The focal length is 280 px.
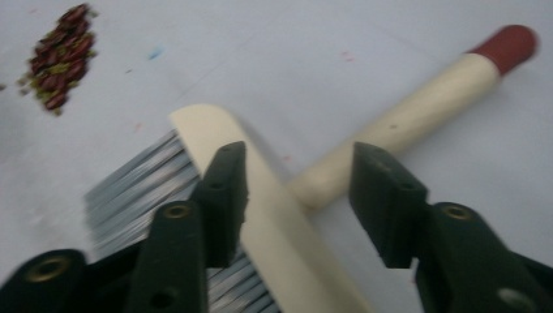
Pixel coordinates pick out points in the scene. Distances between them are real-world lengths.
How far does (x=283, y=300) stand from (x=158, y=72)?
17.0 cm

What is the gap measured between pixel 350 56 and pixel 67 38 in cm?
21.9

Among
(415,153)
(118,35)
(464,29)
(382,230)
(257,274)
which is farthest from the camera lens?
(118,35)

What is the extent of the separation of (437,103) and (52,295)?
16.7 centimetres

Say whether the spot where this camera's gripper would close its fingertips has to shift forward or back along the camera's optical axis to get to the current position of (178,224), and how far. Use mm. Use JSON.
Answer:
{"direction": "back", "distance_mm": 51}

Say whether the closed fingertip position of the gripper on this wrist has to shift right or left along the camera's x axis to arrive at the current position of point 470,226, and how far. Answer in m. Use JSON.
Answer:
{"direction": "right", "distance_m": 0.034}

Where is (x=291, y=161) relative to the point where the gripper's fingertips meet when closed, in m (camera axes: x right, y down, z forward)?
(0.000, -0.004, 0.052)

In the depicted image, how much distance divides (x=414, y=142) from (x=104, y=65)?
21.8cm

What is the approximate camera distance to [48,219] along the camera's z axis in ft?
0.55

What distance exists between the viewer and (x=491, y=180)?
0.15 metres

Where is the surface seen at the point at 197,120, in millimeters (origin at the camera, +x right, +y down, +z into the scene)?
(-47, -21, 170)

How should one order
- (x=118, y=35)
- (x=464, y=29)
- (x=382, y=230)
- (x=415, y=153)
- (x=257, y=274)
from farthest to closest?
(x=118, y=35), (x=464, y=29), (x=415, y=153), (x=257, y=274), (x=382, y=230)

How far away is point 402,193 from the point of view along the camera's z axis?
2.77 inches

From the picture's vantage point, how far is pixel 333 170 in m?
0.15

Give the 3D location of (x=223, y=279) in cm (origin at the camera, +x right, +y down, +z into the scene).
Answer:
(-2.6, 6.0, 13.8)

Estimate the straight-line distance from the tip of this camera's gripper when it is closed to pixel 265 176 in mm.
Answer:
29

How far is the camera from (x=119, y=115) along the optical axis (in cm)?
19.1

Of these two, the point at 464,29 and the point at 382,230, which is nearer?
the point at 382,230

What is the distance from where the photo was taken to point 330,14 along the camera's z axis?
0.20 metres

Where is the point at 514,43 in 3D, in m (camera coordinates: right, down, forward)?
(0.128, -0.060, 0.151)

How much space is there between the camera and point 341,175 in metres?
0.15

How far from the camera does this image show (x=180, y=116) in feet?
0.57

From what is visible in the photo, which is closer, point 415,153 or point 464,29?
point 415,153

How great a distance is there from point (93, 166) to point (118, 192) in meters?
0.03

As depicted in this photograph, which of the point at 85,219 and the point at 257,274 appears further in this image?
the point at 85,219

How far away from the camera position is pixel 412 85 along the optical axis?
0.17 meters

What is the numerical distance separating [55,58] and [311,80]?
0.642 feet
